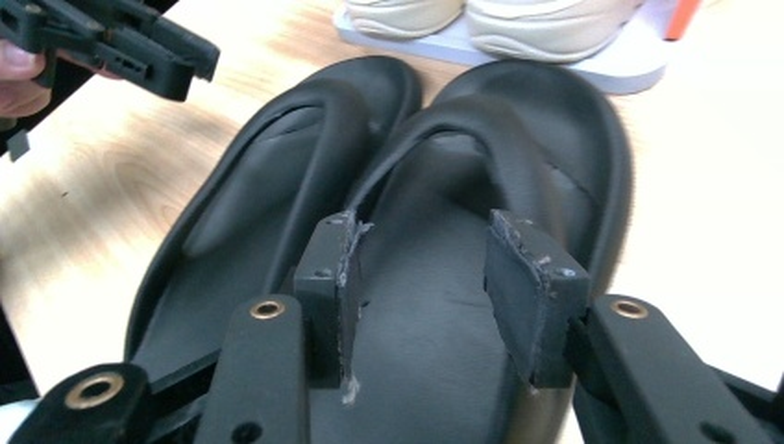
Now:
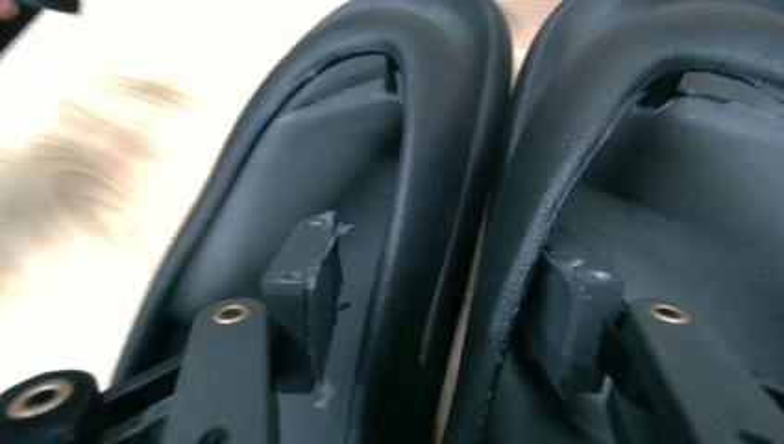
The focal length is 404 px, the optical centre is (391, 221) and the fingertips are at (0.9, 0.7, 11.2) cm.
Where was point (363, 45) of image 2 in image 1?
[309, 101]
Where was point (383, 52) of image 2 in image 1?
[320, 107]
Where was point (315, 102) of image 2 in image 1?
[296, 130]
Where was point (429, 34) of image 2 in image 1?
[344, 98]
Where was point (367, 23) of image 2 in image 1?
[315, 88]
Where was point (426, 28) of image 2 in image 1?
[344, 94]
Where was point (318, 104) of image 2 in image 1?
[298, 131]
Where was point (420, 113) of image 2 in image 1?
[325, 147]
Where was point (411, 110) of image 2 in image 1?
[320, 145]
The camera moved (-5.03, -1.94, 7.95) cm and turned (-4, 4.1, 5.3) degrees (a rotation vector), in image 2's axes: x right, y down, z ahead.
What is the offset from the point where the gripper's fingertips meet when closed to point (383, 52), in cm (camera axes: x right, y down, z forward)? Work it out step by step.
In image 1: (320, 107)
Lens distortion: small
With the camera's turn undone = (320, 107) rotated by (4, -4.1, -5.3) degrees = (276, 83)
Shift in x = 276 − 383 = -107 px
Pixels from centre = 276 − 391 = -115 px
Depth = (focal length × move right − pixels from centre × move ahead) / shift = (404 × (-5.03) − (-115) × 7.95) / (-107) = (-2032.12 − (-914.25)) / (-107) = -1117.87 / (-107) = 10.4 cm
Right of the camera = (x − centre x) × depth / focal length = (383 − 391) × 10.4 / 404 = -0.2 cm
Down from the camera = (y − centre y) × depth / focal length = (52 − 221) × 10.4 / 404 = -4.4 cm
Offset = (right, down, depth) − fingertips = (-0.2, -4.4, 10.4) − (0.9, 0.7, 11.2) = (-1.1, -5.1, -0.8) cm
Between the fingers? no
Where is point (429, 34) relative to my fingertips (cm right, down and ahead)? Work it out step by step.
In image 1: (344, 98)
Lens distortion: small
With the camera's turn undone = (344, 98) rotated by (4, -4.1, -5.3) degrees = (300, 71)
Shift in x = 300 − 429 = -129 px
Pixels from centre = 300 − 391 = -91 px
Depth = (focal length × move right − pixels from centre × move ahead) / shift = (404 × (-5.03) − (-91) × 7.95) / (-129) = (-2032.12 − (-723.45)) / (-129) = -1308.67 / (-129) = 10.1 cm
Right of the camera = (x − centre x) × depth / focal length = (429 − 391) × 10.1 / 404 = 1.0 cm
Down from the camera = (y − centre y) × depth / focal length = (34 − 221) × 10.1 / 404 = -4.7 cm
Offset = (right, down, depth) − fingertips = (1.0, -4.7, 10.1) − (0.9, 0.7, 11.2) = (0.1, -5.4, -1.1) cm
Between the fingers? no
